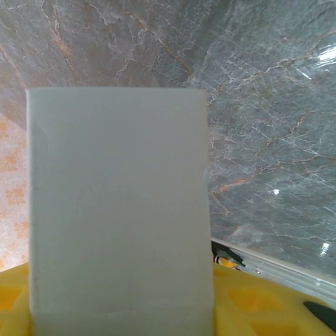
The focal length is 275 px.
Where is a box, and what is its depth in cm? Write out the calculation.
Pixel: (119, 210)
Opposite edges: (30, 213), (209, 210)
Size in pixels = √((209 - 30)² + (213 - 210)²) = 179 px
Real size ≈ 4.0 cm
Distance = focal length · real size / size in pixels = 275 · 4.0 / 179 = 6.1 cm
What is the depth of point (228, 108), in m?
0.145
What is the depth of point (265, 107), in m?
0.129
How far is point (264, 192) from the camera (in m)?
0.209
